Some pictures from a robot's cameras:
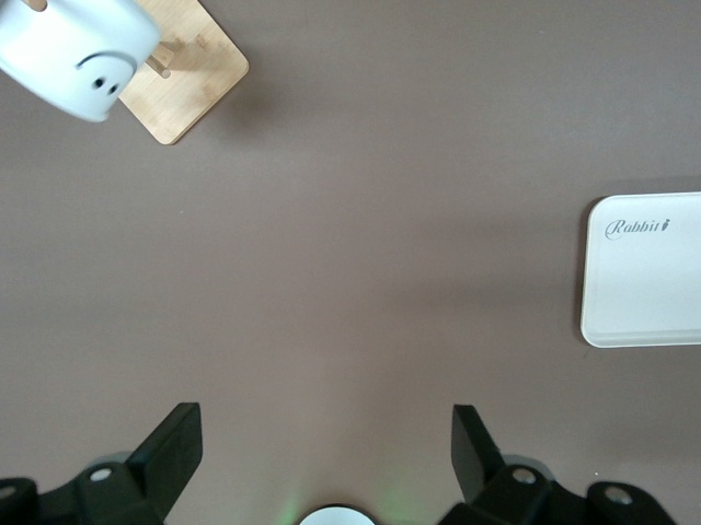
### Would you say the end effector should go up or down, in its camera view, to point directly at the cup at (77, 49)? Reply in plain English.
As shown by the wrist cam, the gripper reaches the cup at (77, 49) in aim by moving up.

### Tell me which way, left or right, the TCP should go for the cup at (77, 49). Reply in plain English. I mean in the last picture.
With the gripper as reference, the cup at (77, 49) sits to the left.

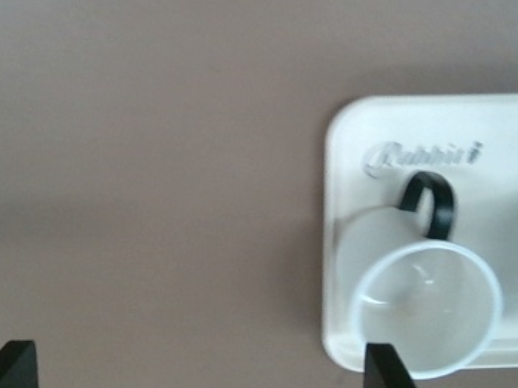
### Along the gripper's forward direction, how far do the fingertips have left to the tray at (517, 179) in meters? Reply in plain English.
Along where the gripper points, the separation between its tips and the tray at (517, 179) is 0.25 m.

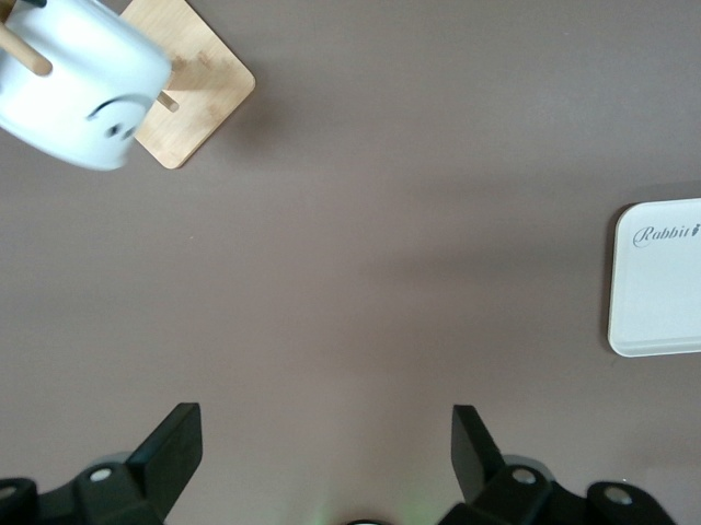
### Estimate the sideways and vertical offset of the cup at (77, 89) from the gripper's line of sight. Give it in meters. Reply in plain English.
Before approaching the cup at (77, 89), the arm must first move 0.16 m to the left and 0.16 m up.

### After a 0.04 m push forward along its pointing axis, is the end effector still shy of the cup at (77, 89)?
yes

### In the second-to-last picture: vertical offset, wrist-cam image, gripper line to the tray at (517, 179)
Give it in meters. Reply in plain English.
According to the wrist camera, the tray at (517, 179) sits relative to the claw's center line at 0.03 m up.

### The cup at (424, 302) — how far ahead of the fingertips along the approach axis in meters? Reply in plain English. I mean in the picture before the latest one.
In the gripper's forward direction, the gap from the tips to the cup at (424, 302) measures 0.26 m.

